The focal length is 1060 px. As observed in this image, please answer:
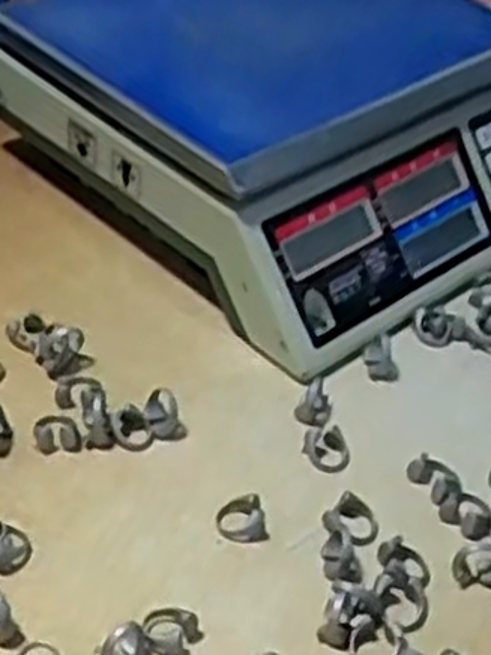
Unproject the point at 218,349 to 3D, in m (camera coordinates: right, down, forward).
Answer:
(-0.016, 0.013, 0.622)

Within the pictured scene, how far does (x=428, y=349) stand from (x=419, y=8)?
0.809 feet

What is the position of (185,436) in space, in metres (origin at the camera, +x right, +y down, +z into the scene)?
(-0.032, 0.058, 0.562)

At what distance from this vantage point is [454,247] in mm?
687

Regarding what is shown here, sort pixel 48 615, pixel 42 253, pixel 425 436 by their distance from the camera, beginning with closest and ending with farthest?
pixel 48 615 < pixel 425 436 < pixel 42 253

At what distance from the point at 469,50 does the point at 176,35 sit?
189 millimetres

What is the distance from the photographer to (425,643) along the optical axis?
1.527 feet

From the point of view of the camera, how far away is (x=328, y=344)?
60.6 centimetres

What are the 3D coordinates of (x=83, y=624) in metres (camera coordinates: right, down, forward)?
(-0.073, 0.133, 0.463)

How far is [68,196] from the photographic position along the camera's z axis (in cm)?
72.5

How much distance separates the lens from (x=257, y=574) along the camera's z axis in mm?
496

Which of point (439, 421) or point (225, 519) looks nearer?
point (225, 519)

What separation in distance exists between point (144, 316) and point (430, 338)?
17.1cm

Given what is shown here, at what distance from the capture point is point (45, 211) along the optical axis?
28.45 inches

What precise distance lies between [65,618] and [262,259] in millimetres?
230

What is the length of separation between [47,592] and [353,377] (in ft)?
0.73

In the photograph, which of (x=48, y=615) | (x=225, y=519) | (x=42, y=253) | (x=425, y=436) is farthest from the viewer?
(x=42, y=253)

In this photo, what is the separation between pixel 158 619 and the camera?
462mm

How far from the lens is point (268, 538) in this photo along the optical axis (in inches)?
20.17

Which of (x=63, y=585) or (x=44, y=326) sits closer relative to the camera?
(x=63, y=585)

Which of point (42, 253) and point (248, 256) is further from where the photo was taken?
point (42, 253)

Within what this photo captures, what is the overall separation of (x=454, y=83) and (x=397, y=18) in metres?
0.06

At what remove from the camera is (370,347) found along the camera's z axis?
0.62 m
